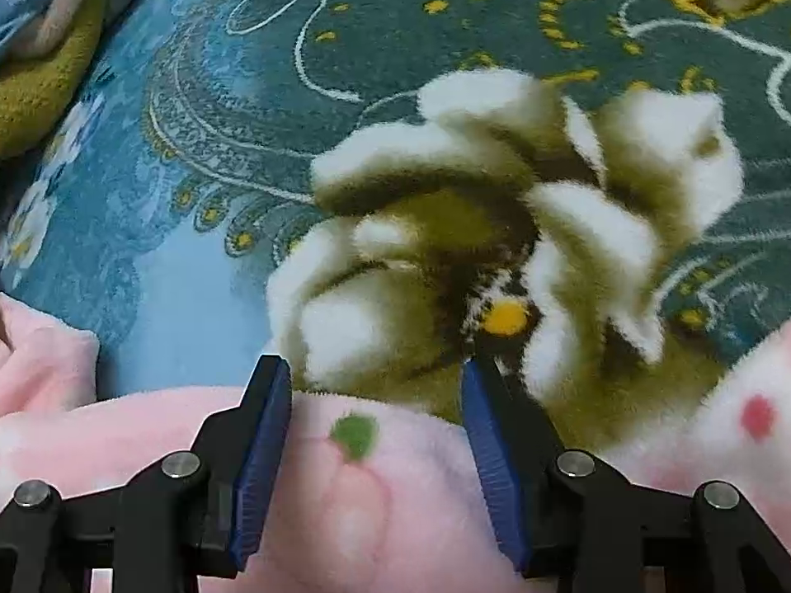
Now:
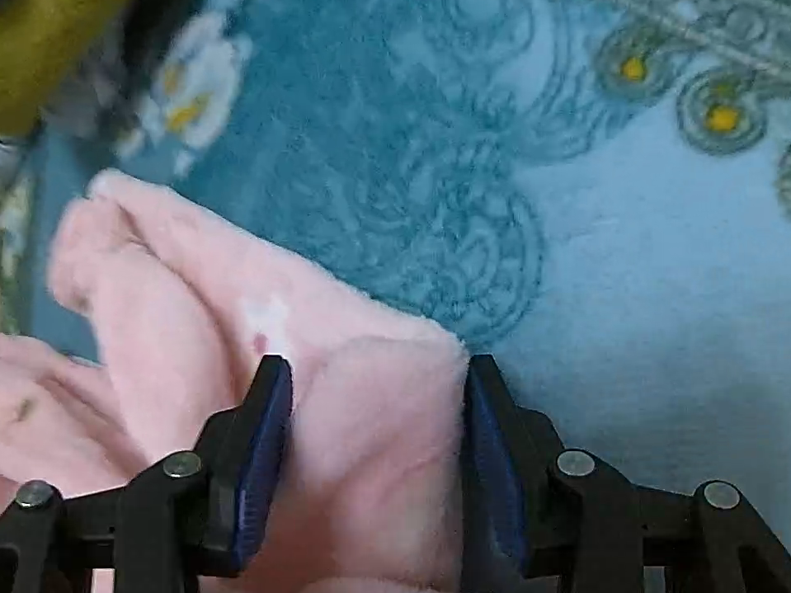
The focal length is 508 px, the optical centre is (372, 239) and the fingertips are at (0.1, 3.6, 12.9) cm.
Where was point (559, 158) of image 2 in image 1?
[150, 249]
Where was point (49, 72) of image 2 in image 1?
out of view
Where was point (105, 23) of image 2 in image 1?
out of view
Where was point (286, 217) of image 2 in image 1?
[57, 301]
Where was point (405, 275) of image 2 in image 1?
[93, 320]
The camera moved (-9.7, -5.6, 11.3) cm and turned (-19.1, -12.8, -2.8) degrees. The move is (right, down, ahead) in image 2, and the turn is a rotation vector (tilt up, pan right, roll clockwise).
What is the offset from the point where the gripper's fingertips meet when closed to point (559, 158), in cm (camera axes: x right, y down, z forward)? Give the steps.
Same point in image 1: (150, 249)
Lens distortion: too large to triangulate
Depth: about 11.6 cm
Right of the camera: about 4.5 cm
Down from the camera: about -2.0 cm
Offset = (right, down, depth) - fingertips = (4.5, -2.0, 11.6) - (0.1, 3.6, 12.9) = (4.4, -5.6, -1.3) cm
Between the fingers? no
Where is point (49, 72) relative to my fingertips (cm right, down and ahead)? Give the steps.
Same point in image 1: out of view, so can't triangulate
Depth: about 24.9 cm
Right of the camera: about -19.6 cm
Down from the camera: about -10.1 cm
Offset = (right, down, depth) - fingertips = (-19.6, -10.1, 24.9) - (0.1, 3.6, 12.9) = (-19.7, -13.7, 12.0) cm
Between the fingers? no
